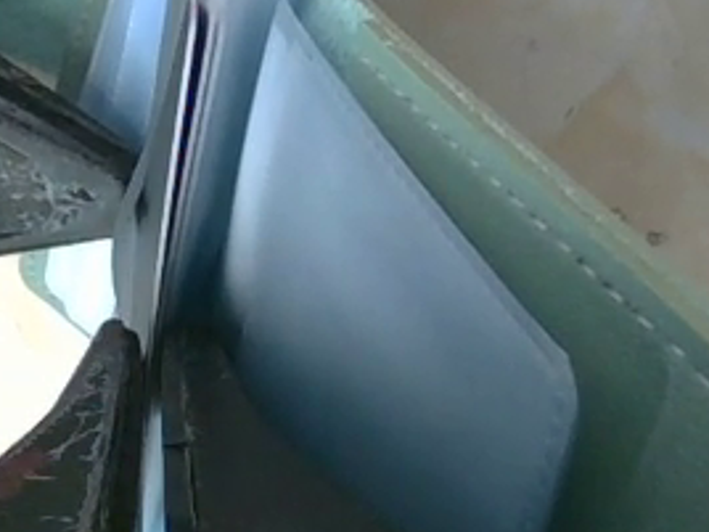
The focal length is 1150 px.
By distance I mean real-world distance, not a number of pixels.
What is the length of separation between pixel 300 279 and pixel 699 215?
0.06 metres

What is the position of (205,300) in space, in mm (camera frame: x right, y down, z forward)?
(-18, 4, 136)

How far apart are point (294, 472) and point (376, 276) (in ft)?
0.09

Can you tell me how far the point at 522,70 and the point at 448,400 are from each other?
61 millimetres

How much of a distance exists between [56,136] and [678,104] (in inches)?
3.59

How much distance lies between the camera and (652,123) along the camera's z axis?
0.15m

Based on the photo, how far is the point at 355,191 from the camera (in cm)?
11.8

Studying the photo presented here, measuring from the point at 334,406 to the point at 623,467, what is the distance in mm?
31

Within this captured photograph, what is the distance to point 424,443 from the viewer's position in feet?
0.38

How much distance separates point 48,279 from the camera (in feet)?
0.73

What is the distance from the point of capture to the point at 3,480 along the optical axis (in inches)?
3.57

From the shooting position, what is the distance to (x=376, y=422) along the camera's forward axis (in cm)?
12.0

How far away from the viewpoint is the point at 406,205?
11.4 centimetres

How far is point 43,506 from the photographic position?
0.09 meters

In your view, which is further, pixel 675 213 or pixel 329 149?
pixel 675 213

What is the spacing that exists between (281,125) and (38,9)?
99 mm

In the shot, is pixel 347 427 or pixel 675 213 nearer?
pixel 347 427

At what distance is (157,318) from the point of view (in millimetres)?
136

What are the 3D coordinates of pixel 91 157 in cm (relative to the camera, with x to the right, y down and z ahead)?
(-4.2, -1.7, 17.8)

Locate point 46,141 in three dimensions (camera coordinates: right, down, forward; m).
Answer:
(-0.048, -0.019, 0.174)
